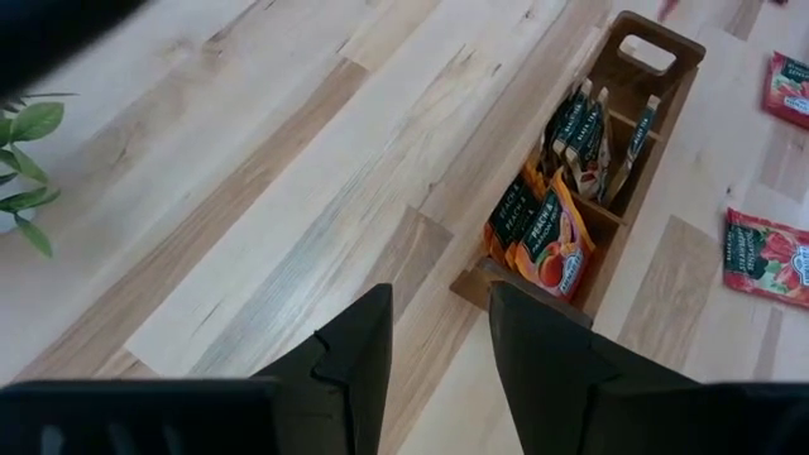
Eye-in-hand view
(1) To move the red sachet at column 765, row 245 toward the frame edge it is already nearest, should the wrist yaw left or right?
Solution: left
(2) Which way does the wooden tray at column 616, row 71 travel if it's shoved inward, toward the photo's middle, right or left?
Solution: left
